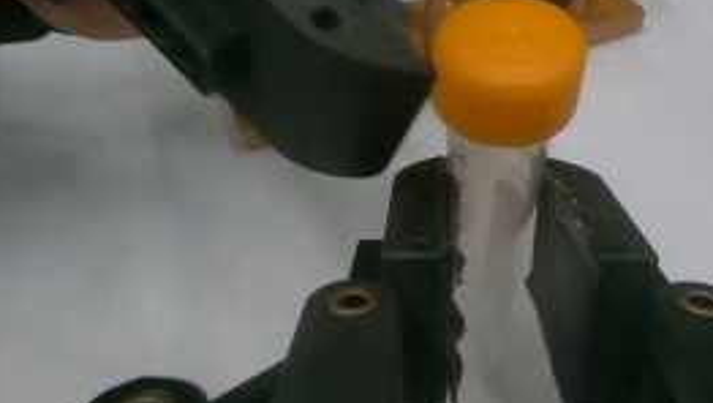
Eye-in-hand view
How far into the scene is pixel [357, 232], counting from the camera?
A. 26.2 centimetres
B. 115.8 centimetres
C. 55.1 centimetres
A.
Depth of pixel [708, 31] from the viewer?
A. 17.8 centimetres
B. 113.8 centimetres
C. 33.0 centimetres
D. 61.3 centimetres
C.
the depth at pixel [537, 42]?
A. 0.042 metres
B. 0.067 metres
B.
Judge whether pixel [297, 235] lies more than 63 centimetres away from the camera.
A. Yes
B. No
B.
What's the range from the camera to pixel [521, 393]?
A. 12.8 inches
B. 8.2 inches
B.
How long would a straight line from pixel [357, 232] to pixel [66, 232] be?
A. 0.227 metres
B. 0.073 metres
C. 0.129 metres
C.
